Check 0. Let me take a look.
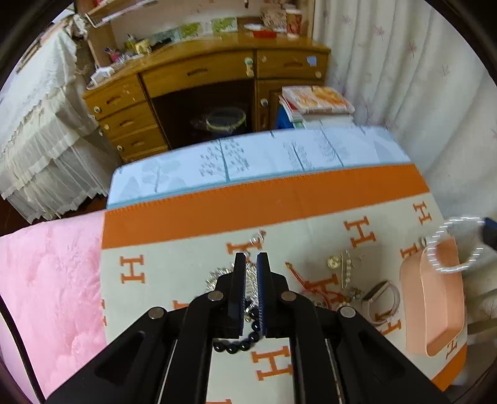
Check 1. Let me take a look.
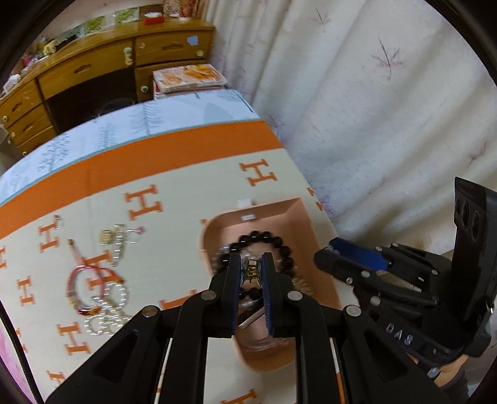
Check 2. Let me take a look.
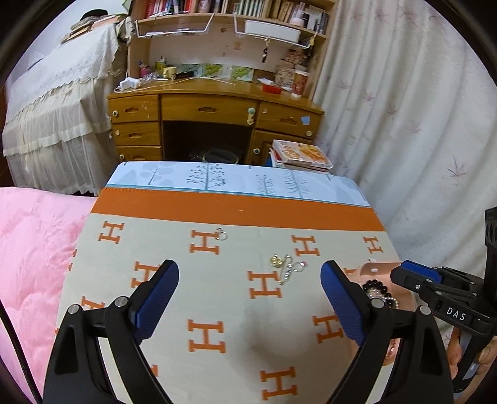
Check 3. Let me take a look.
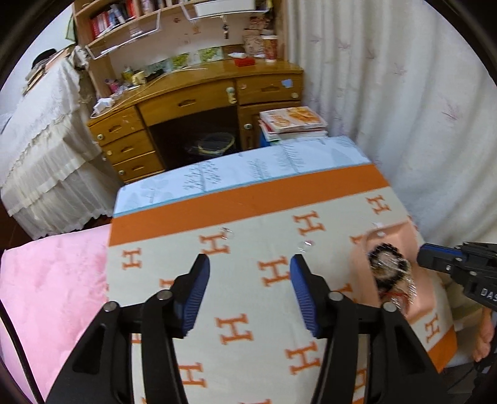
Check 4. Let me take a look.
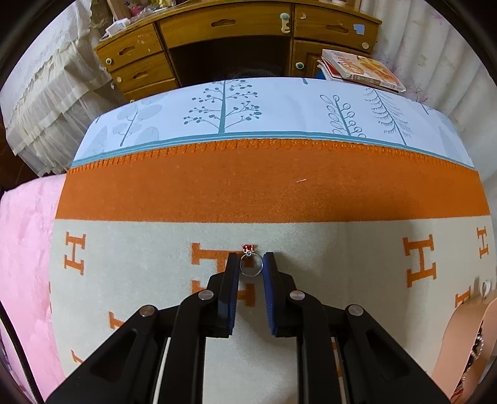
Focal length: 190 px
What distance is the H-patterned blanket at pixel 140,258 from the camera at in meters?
0.136
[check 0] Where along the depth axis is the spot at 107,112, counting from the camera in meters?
0.664
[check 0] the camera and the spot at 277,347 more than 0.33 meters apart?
no
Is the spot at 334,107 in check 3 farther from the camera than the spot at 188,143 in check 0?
no
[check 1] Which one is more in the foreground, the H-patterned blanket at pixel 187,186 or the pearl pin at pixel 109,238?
pearl pin
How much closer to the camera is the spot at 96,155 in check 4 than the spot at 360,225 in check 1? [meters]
0.123
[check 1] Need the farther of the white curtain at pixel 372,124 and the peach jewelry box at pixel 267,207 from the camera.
white curtain
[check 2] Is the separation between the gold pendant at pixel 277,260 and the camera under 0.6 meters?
yes
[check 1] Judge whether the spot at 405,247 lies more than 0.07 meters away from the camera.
yes
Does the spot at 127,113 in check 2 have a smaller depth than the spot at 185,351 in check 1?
no
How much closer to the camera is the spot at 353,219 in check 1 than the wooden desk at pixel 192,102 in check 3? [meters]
0.484
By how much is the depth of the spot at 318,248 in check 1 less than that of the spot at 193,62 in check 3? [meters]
0.793
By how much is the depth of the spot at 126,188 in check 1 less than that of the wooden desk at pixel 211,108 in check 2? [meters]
0.612
